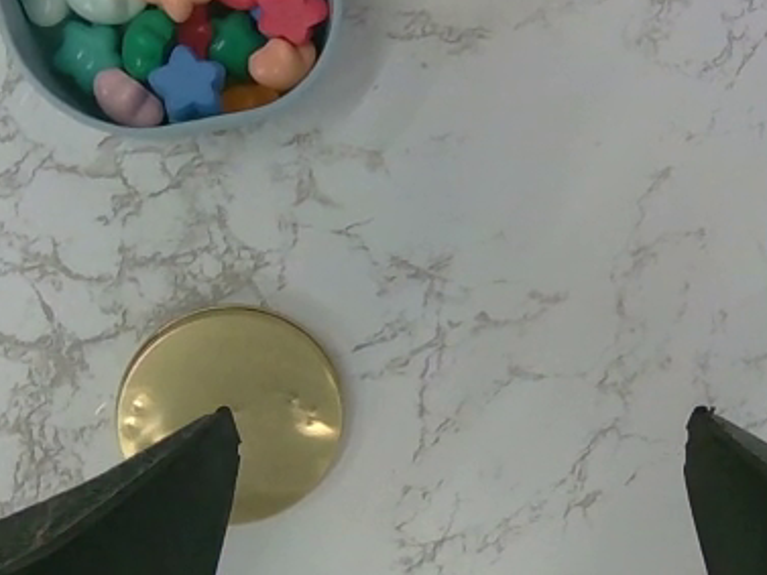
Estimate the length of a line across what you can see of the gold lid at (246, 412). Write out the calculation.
Real size: about 8.3 cm
Opposite edges: (142, 347), (330, 465)
Apparent size = sqrt((330 - 142)^2 + (465 - 347)^2) = 222 px
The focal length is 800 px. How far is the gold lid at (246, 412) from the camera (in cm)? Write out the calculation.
Distance = focal length * real size / apparent size = 800 * 8.3 / 222 = 29.9 cm
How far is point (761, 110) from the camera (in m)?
0.349
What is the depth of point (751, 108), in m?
0.348
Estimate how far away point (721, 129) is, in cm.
34.5
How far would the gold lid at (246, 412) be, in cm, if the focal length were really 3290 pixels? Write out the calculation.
Distance = focal length * real size / apparent size = 3290 * 8.3 / 222 = 123.0 cm
